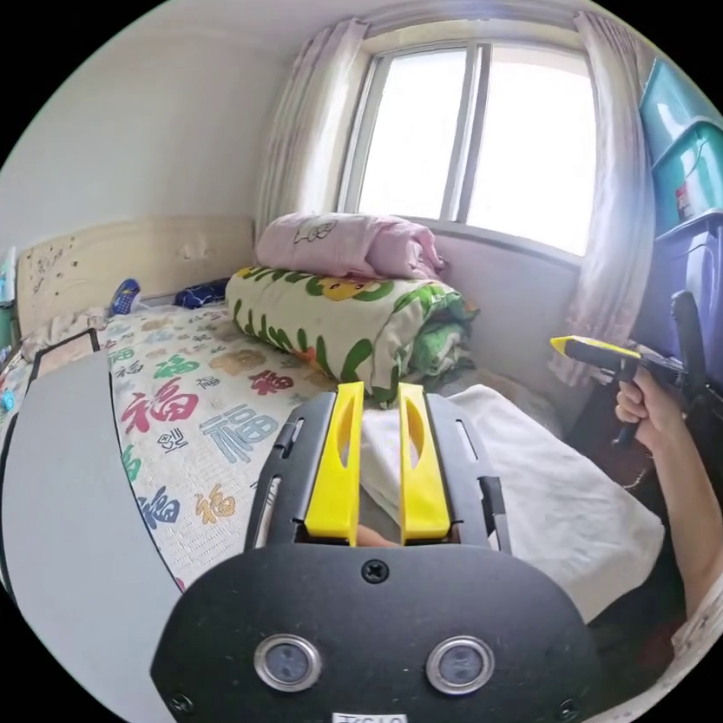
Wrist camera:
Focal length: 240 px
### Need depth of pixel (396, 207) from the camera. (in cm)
approx. 199.6 centimeters

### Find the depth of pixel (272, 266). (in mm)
approx. 1488 millimeters

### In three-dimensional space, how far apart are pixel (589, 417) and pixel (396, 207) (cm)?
approx. 219.6 centimeters

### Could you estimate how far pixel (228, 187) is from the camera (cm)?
approx. 230.4 centimeters

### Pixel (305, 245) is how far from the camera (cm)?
approx. 123.5 centimeters

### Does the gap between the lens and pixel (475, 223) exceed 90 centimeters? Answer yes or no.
yes

